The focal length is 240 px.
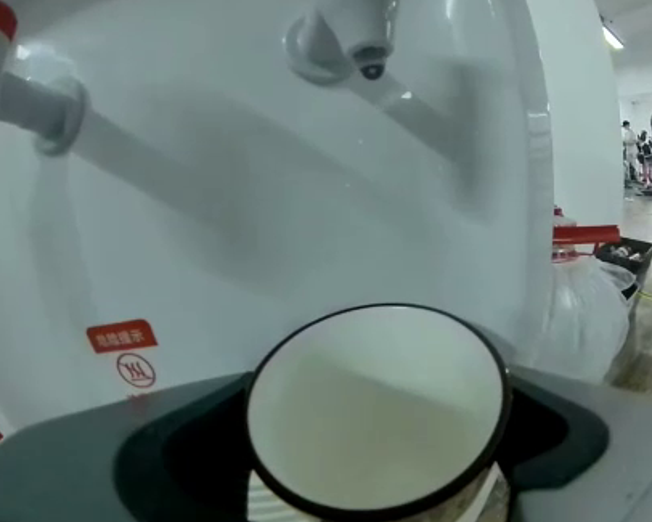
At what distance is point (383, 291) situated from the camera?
0.101 metres

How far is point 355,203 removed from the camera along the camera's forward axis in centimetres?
9.1

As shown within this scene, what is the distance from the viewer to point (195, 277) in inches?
3.41

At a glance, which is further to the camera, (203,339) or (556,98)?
(556,98)

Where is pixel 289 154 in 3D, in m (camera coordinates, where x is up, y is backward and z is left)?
(0.037, -0.083, 0.014)

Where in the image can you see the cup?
(376, 400)

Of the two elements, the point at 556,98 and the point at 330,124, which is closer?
the point at 330,124

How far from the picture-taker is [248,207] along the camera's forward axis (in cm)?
8.5

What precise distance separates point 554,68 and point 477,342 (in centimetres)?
76.1

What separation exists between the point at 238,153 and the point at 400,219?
0.219ft

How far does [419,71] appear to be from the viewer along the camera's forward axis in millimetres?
80

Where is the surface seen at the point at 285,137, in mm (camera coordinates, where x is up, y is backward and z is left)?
(43, -81, 16)

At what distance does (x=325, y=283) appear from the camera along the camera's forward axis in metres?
0.096

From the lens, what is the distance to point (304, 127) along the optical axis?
81 mm

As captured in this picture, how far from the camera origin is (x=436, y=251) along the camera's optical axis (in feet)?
0.328

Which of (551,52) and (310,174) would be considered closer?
(310,174)

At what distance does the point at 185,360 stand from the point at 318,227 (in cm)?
7.7
